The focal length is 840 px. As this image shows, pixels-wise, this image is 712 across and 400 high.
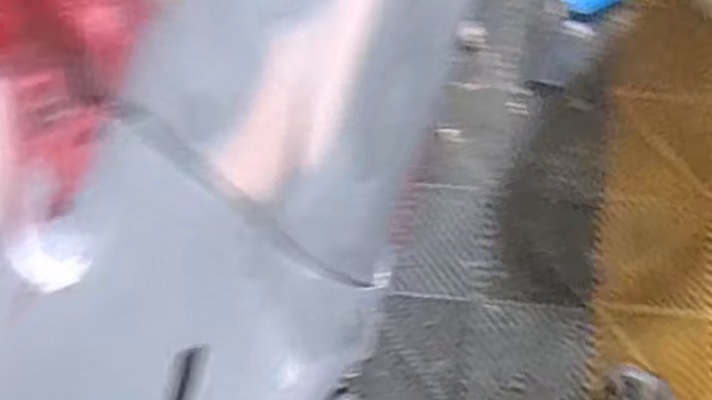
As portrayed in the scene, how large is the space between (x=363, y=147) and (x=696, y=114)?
76.4cm

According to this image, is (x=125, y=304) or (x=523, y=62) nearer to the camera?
(x=125, y=304)

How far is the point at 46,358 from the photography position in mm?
537

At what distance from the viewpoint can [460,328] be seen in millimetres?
1368

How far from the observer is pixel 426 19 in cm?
96.0

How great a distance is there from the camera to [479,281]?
4.504 feet

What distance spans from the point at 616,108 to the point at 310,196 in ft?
2.660

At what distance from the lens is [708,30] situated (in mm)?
1369

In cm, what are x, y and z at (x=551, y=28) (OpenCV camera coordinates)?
(35.3, -31.1, 146.5)

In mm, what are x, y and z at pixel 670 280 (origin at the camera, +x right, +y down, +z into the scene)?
(520, 135, 1325)

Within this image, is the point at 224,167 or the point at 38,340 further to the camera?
the point at 224,167

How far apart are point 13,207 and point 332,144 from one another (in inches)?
12.00

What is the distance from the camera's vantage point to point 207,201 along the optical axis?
62.3cm

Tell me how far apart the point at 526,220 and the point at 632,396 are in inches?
12.97

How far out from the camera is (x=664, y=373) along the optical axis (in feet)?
4.188

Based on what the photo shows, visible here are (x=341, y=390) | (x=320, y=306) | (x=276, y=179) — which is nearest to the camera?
(x=276, y=179)

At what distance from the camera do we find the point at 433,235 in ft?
4.598

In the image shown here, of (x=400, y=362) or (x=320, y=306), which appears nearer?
(x=320, y=306)

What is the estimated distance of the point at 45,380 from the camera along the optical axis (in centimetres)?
53.8

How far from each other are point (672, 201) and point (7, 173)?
1.097m

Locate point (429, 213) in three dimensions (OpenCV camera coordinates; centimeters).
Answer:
(12.7, 2.2, 141.3)

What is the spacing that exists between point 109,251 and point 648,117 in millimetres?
1041

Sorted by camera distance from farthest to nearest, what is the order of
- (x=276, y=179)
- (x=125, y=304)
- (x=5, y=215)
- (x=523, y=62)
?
1. (x=523, y=62)
2. (x=276, y=179)
3. (x=125, y=304)
4. (x=5, y=215)
